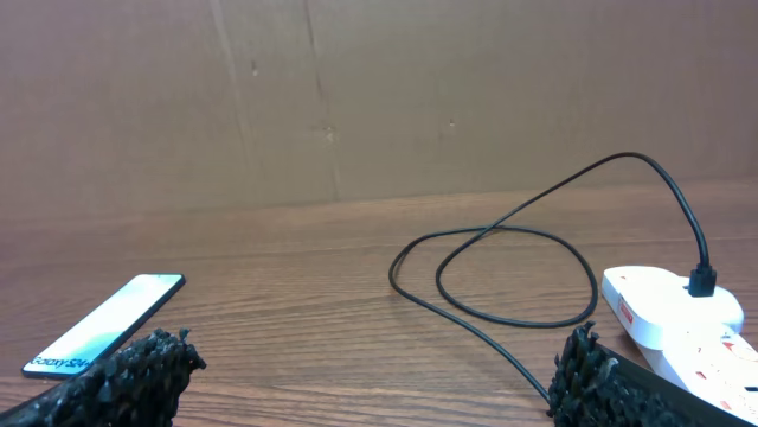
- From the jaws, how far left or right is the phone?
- Left by 11.3 in.
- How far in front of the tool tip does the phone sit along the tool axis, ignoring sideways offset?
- 10.1 in.
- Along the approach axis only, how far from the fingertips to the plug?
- 6.0 in.
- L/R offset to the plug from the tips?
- Right by 9.0 in.
